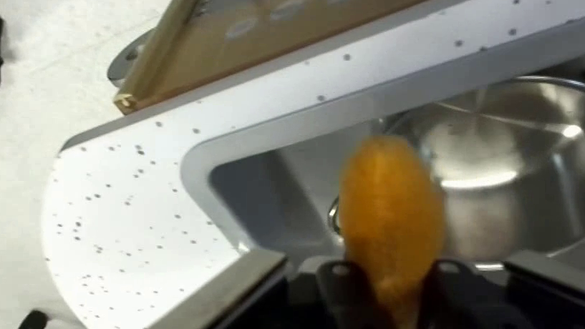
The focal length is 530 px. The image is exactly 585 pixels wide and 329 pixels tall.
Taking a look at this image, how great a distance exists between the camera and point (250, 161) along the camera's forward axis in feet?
0.992

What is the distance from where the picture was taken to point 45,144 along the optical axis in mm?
1049

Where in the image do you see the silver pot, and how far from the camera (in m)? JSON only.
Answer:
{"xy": [536, 165], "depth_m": 0.274}

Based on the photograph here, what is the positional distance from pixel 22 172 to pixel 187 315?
3.766 ft

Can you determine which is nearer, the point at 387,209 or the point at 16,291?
the point at 387,209

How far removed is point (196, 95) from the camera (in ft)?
0.798

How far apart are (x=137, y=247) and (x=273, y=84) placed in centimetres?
15.6

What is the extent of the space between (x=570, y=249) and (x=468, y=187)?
0.202 feet

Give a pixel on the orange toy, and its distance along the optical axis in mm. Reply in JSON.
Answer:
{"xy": [391, 205], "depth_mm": 134}

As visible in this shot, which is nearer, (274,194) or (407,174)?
(407,174)

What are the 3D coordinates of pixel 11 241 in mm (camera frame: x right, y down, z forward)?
(-696, 191, 1294)

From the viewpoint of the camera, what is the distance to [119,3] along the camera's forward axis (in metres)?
0.812

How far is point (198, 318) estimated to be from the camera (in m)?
0.107

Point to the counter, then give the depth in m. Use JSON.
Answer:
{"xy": [120, 214], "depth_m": 0.302}

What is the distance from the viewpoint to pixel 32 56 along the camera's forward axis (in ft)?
2.986

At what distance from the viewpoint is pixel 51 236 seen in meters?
0.322

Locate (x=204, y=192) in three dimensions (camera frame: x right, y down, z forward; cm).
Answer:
(-4.7, 1.5, 27.9)

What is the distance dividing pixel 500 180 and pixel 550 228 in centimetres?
3.7

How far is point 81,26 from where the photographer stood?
33.63 inches
